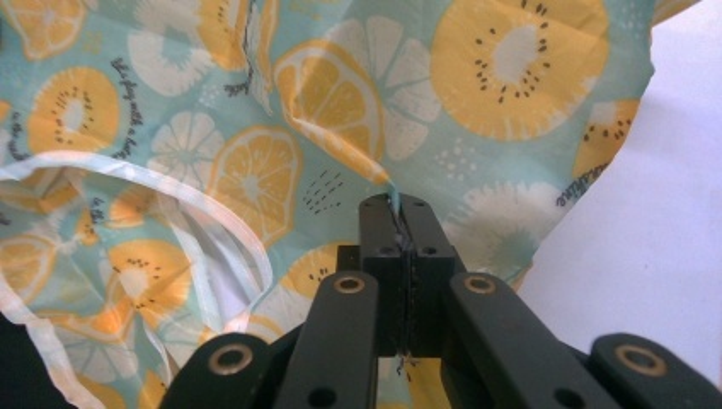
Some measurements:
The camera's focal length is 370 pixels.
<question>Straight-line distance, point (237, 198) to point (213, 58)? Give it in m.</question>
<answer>0.069</answer>
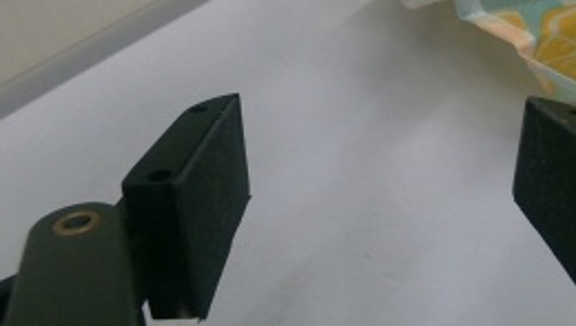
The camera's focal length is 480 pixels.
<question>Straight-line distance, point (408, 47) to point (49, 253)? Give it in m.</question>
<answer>0.169</answer>
